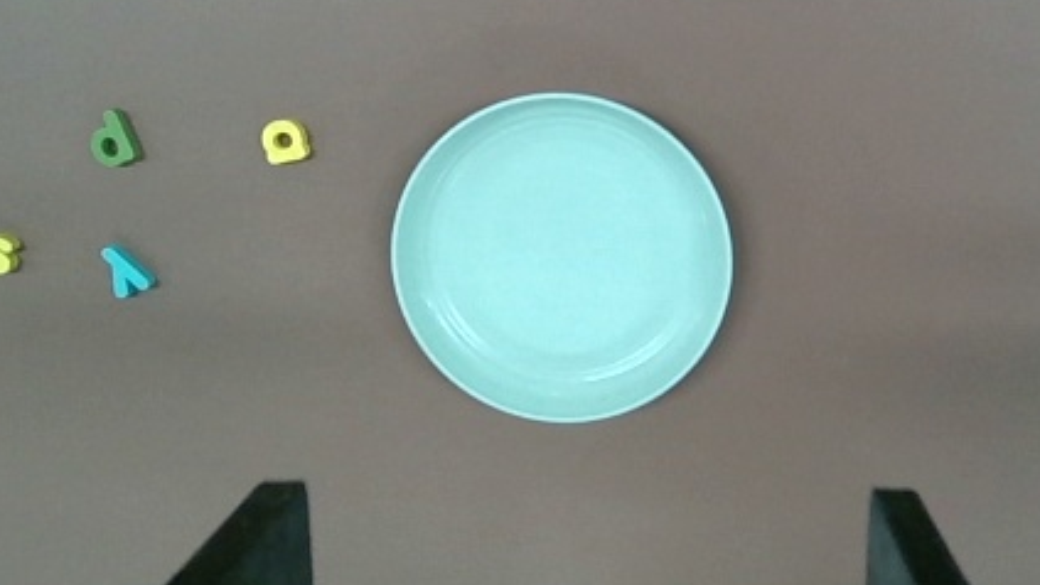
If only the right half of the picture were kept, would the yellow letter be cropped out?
yes

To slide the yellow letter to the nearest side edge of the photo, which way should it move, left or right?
left

